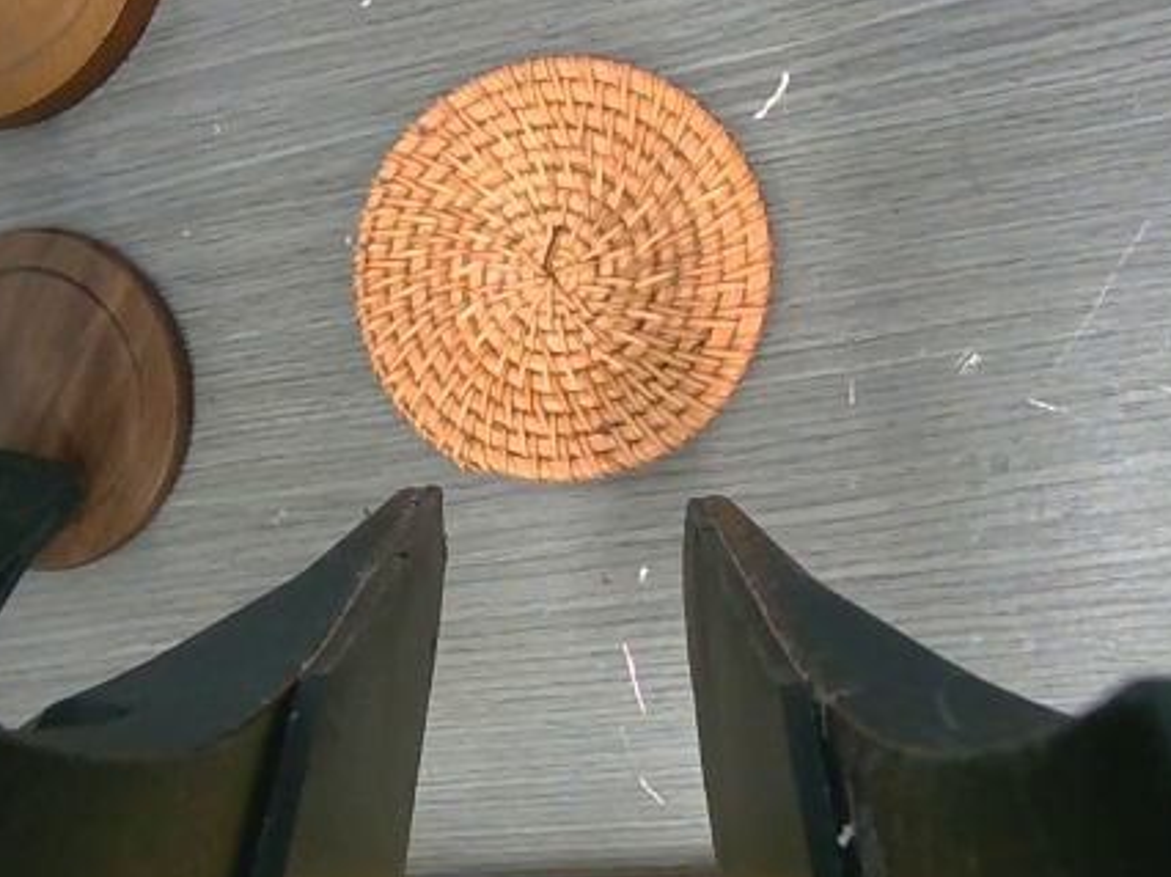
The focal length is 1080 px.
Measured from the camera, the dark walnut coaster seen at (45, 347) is 28.1 cm away.
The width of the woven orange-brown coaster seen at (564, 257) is 9.8 cm.
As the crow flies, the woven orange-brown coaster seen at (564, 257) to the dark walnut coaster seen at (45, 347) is 14.2 cm.
